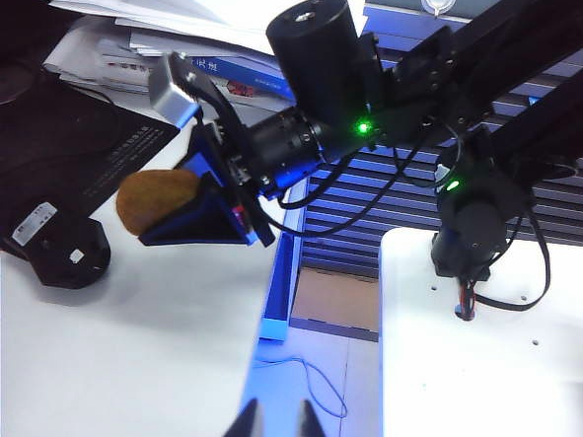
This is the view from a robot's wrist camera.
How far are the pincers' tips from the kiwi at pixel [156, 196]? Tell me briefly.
The gap is 278 millimeters.
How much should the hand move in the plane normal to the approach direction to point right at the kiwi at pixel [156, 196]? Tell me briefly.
Shift 120 millimeters left and 65 millimeters down.
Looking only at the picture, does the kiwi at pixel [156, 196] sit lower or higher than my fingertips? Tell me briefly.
The kiwi at pixel [156, 196] is higher in the picture.
